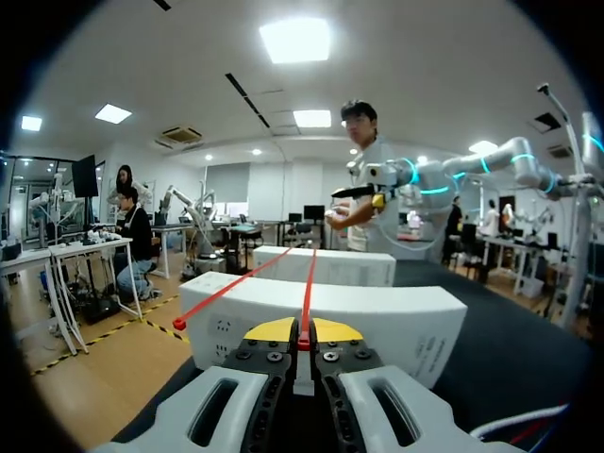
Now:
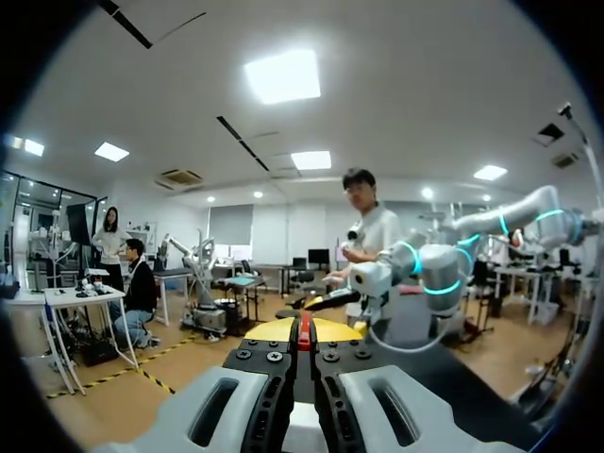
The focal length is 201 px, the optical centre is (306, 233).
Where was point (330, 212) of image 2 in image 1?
[327, 171]
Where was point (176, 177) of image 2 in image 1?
[176, 136]
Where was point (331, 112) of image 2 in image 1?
[336, 74]
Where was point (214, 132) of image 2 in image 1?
[220, 89]
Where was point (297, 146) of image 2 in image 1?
[300, 104]
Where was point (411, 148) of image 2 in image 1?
[409, 114]
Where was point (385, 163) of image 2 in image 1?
[383, 126]
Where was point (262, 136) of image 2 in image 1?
[267, 93]
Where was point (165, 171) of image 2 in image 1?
[166, 129]
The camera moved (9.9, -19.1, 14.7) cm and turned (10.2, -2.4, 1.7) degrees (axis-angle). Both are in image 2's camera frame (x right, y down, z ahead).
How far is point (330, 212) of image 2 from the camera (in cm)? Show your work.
Match in image 1: (327, 171)
Lens distortion: small
Without the rotation = (327, 171) rotated by (-10.2, 2.4, -1.7) degrees = (333, 208)
Disparity in y = 208 − 212 = -4 px, too small to triangulate
Depth ≈ 508.3 cm
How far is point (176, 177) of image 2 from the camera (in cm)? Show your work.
Match in image 1: (176, 136)
Lens distortion: too large to triangulate
Depth ≈ 336.4 cm
